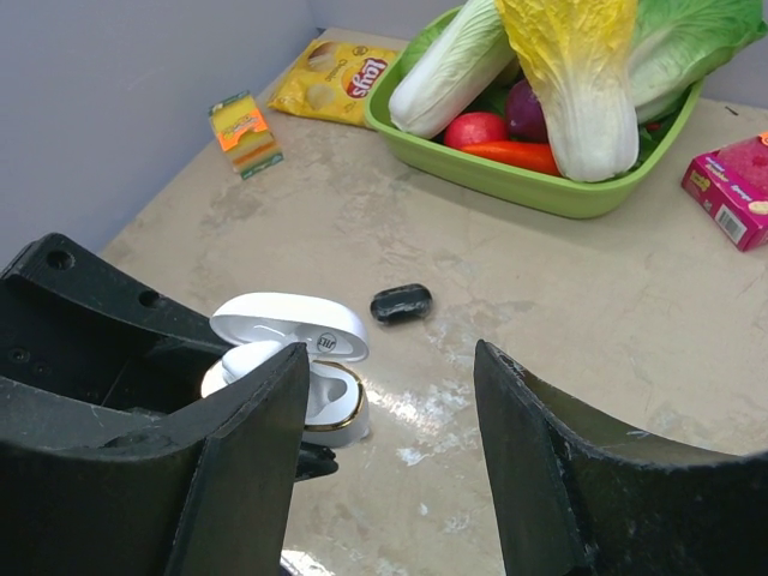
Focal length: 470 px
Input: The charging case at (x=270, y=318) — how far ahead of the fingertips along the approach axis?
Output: Roughly 0.5 cm.
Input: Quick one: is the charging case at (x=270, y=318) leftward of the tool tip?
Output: Yes.
